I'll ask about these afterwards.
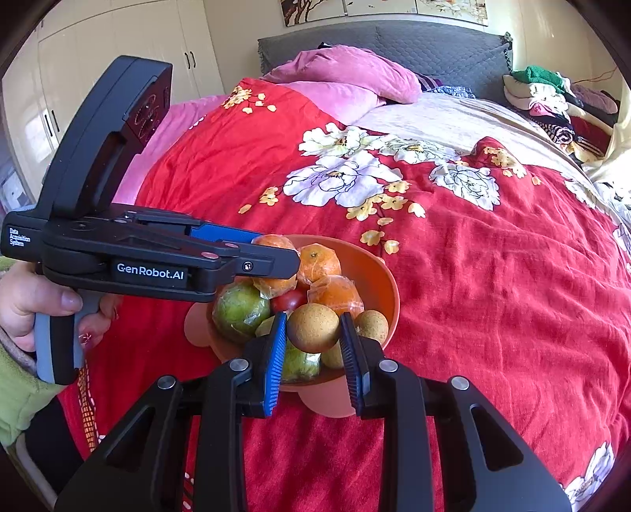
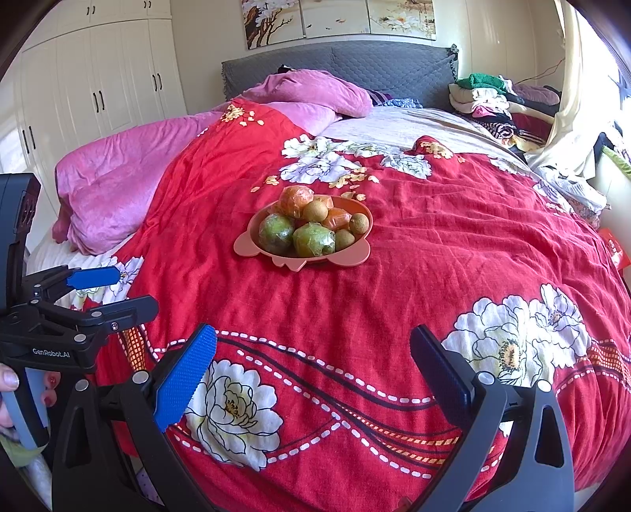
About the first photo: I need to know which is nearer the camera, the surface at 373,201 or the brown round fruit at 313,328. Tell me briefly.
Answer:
Should be the brown round fruit at 313,328.
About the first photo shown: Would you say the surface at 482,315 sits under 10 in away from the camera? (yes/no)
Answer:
yes
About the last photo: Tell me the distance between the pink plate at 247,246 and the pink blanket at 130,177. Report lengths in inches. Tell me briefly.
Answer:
Around 13.6 in.
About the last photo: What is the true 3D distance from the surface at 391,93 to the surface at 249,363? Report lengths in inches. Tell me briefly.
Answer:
Roughly 82.9 in in a straight line.
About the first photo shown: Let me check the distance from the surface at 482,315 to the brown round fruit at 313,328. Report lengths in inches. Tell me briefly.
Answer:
Looks like 5.1 in.
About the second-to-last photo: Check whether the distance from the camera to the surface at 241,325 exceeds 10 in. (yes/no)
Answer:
no
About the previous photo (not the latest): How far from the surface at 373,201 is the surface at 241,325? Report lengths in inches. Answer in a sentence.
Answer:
It comes to 7.3 in.
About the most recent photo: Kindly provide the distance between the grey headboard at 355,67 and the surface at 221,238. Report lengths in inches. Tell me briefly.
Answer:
About 79.4 in apart.
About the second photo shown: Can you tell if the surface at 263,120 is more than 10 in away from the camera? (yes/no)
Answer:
yes
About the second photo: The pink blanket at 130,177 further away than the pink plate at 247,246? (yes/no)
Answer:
yes
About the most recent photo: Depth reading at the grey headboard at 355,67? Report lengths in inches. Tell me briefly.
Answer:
Depth: 59.1 in.
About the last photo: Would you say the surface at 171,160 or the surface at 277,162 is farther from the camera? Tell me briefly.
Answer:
Looks like the surface at 277,162.
